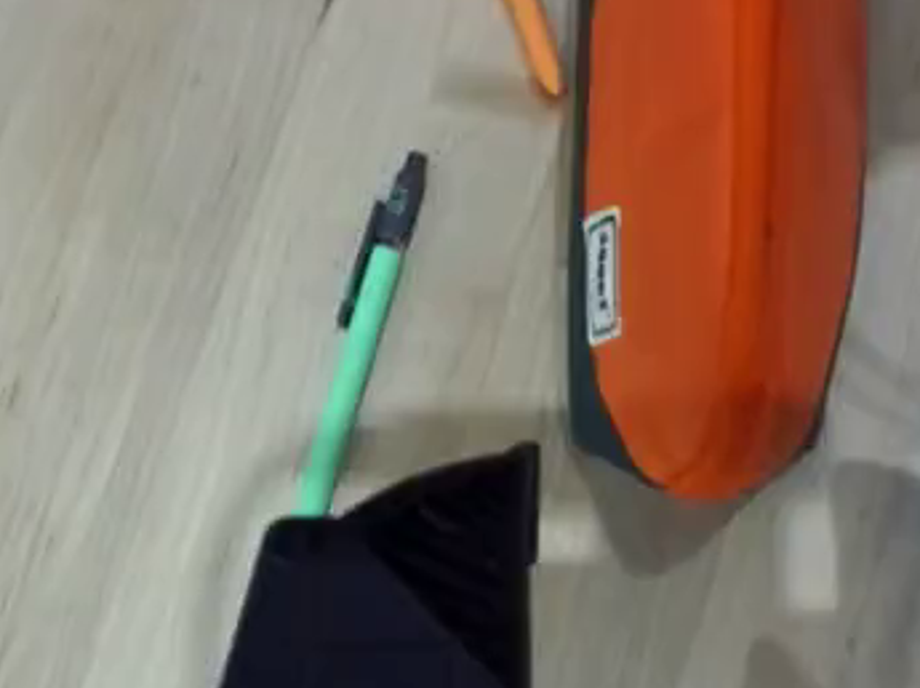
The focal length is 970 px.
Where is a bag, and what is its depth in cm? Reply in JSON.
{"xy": [721, 201], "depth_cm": 23.0}
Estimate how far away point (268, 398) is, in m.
0.320
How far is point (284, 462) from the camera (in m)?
0.317
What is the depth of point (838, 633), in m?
0.308
